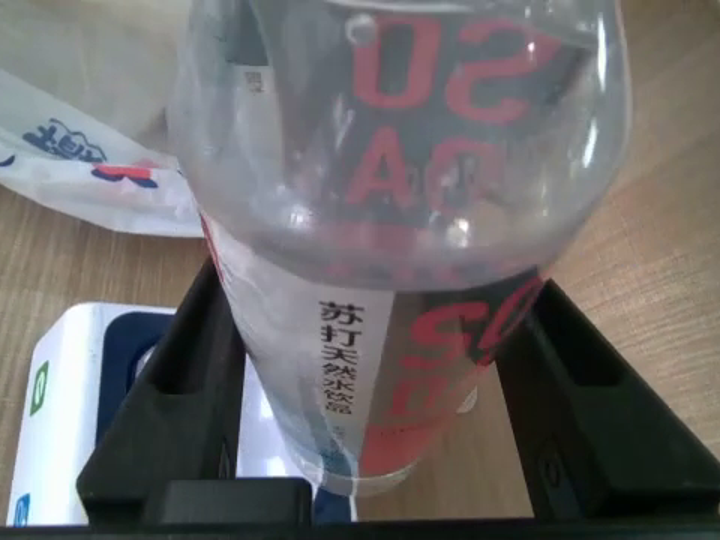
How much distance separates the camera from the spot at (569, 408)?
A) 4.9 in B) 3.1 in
B
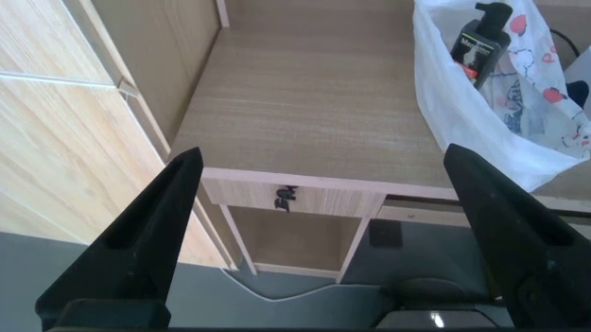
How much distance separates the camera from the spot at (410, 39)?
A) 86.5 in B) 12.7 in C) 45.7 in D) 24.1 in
D
